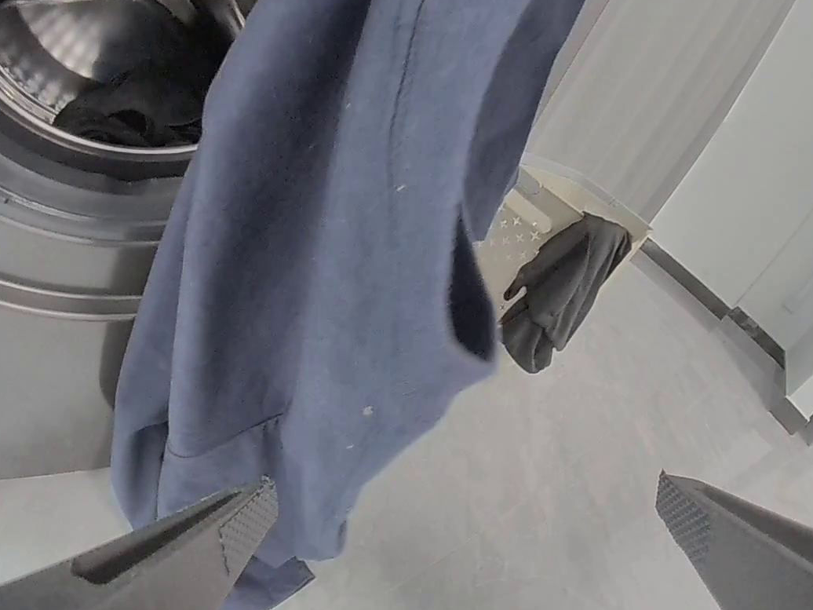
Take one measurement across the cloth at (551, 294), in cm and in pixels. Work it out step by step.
True size ≈ 25.2 cm
Endpoints: (511, 355), (603, 218)
Size in pixels = √((603 - 511)² + (355 - 218)²) = 165 px
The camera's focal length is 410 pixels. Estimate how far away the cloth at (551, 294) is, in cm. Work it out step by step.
Distance = focal length · true size / size in pixels = 410 · 25.2 / 165 = 62.6 cm
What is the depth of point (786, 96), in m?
1.699
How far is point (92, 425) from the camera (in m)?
0.269
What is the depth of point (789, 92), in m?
1.685
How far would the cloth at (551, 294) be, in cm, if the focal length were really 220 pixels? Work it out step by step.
Distance = focal length · true size / size in pixels = 220 · 25.2 / 165 = 33.6 cm
